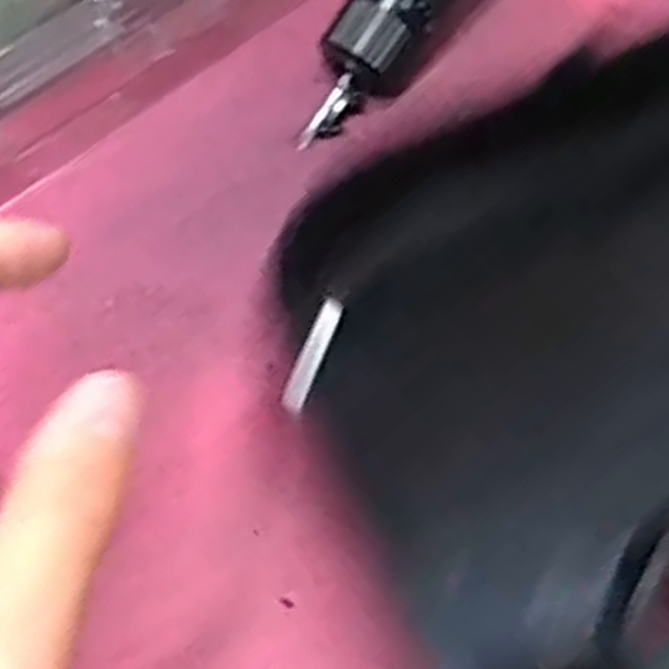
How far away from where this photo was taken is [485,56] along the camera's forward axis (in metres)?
0.420

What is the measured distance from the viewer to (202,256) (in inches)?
14.34

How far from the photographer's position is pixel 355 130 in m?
0.399

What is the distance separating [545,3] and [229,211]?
0.510 feet

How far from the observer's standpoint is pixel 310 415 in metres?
0.334

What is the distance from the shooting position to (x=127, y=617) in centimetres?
30.4

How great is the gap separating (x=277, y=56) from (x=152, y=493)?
18.5 centimetres

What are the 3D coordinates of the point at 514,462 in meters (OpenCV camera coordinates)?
(0.051, 0.037, 0.323)

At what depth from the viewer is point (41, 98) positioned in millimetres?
365

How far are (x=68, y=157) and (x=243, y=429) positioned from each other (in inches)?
5.00

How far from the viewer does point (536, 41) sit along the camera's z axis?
0.425m

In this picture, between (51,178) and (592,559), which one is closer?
(592,559)

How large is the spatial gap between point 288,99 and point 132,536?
0.178 metres

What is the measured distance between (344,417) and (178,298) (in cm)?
6.8

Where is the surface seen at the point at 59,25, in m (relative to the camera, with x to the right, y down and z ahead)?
(-0.090, -0.101, 0.352)

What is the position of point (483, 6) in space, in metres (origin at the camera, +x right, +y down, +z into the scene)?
(0.057, -0.128, 0.435)

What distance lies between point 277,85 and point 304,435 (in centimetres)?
14.8

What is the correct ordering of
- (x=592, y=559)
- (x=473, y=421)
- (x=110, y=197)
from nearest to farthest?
(x=592, y=559) → (x=473, y=421) → (x=110, y=197)

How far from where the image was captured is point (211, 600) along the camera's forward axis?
310mm

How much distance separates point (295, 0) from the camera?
0.427 m

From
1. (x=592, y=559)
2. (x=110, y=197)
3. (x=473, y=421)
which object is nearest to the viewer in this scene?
(x=592, y=559)
